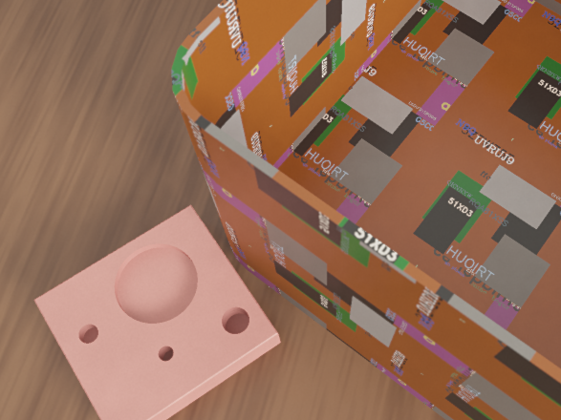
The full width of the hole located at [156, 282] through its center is 1.3 inches.
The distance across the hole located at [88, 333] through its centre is 0.3 inches.
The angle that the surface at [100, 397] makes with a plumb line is 90°.
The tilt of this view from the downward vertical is 23°.
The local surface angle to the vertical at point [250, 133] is 0°.
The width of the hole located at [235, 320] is 0.4 inches.
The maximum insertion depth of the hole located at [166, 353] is 0.4 inches.
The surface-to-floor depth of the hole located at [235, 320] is 0.4 inches.
